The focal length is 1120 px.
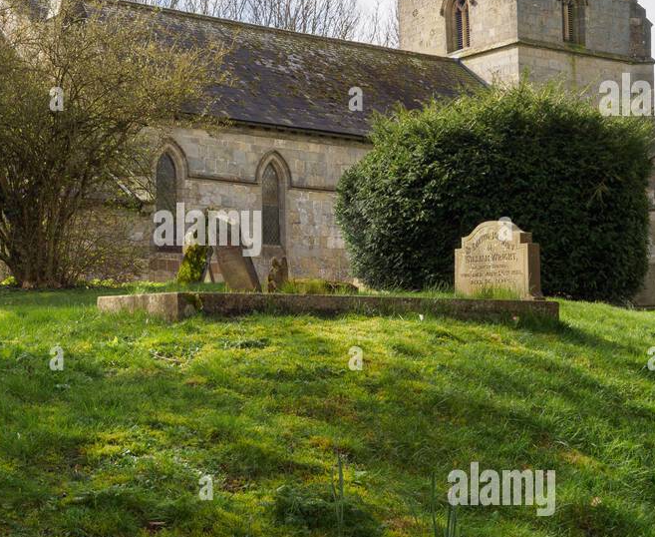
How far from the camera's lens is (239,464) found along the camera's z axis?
263 inches

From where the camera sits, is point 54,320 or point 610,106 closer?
point 54,320

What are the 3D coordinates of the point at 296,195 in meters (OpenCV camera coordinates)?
(-0.74, -1.72, 26.42)

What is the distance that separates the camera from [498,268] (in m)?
12.4

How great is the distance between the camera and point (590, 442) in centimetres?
810

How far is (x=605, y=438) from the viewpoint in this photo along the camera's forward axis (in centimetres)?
823

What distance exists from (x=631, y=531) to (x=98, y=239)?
11.6 meters

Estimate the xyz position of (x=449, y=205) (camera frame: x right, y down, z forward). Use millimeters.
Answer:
(1764, -927, 16699)

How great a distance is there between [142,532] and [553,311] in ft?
21.3

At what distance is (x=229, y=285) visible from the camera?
12960 mm

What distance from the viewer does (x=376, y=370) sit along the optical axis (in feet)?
28.3

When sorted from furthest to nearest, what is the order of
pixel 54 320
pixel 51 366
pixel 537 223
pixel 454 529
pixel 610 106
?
pixel 610 106 > pixel 537 223 > pixel 54 320 > pixel 51 366 > pixel 454 529

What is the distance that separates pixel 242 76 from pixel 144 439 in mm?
21482

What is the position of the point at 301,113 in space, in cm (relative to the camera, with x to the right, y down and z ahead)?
(-64, -374, 2712)

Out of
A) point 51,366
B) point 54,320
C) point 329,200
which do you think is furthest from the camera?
point 329,200

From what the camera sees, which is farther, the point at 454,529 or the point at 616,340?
the point at 616,340

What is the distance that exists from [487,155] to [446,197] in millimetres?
899

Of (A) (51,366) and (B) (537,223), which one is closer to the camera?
(A) (51,366)

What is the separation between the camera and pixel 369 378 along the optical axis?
8.43 m

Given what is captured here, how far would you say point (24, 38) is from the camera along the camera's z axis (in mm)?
16280

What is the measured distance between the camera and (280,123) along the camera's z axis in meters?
25.9

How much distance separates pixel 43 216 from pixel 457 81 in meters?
20.2

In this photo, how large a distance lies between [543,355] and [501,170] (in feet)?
24.2
